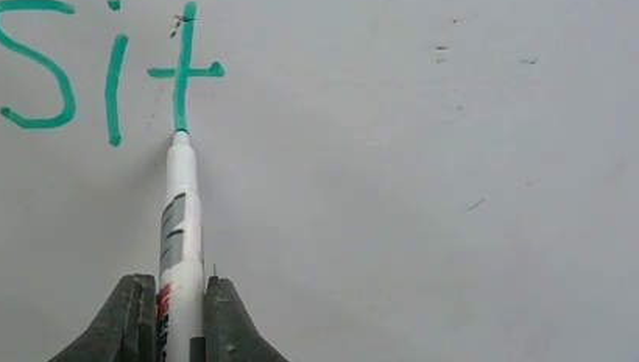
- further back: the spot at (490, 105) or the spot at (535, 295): the spot at (535, 295)
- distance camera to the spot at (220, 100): 190 mm
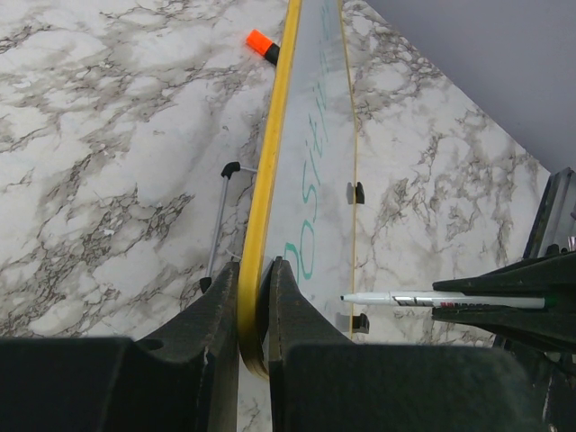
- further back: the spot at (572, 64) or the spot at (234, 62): the spot at (572, 64)
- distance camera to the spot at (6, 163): 340 mm
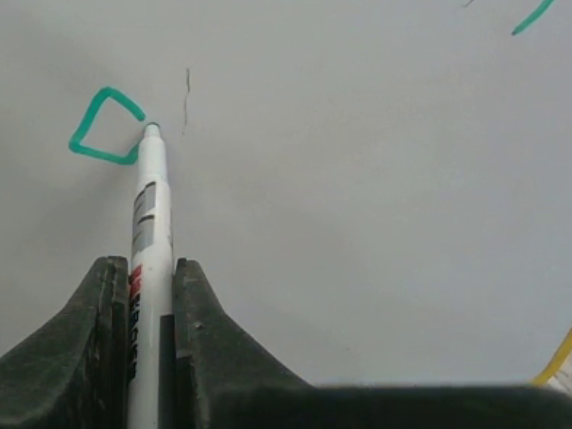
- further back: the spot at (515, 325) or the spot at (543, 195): the spot at (515, 325)
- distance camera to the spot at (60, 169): 187 mm
